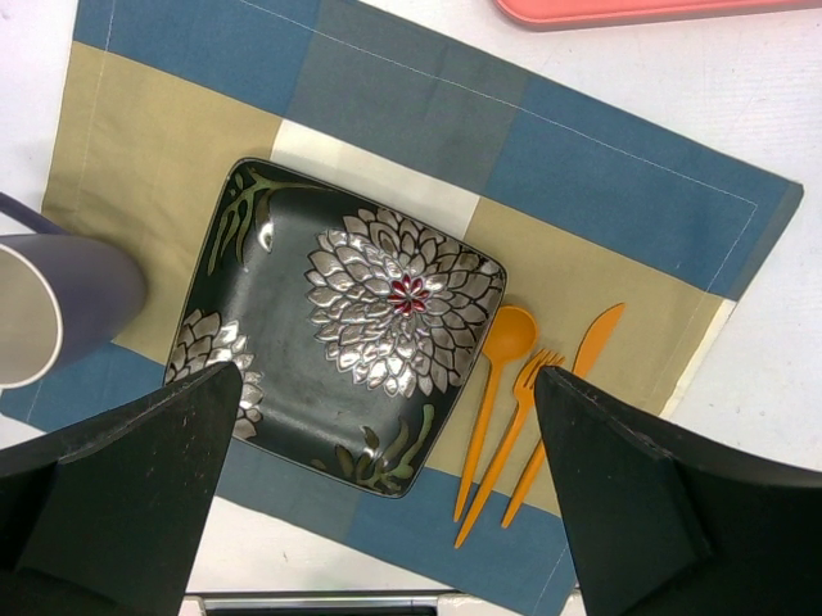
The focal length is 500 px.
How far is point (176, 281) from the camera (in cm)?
35.4
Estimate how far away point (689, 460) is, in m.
0.078
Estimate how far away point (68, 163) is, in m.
0.339
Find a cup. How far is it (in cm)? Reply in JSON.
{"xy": [58, 309], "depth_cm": 26.0}
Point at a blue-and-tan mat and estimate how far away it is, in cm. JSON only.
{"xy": [617, 168], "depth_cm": 31.7}
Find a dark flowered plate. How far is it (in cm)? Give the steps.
Position in the image: (276, 295)
Edges: (194, 273), (463, 386)
Size in pixels = sqrt((463 - 194)^2 + (386 - 273)^2) = 292 px
True size: about 19.4 cm
Depth = focal length * true size / size in pixels = 500 * 19.4 / 292 = 33.2 cm
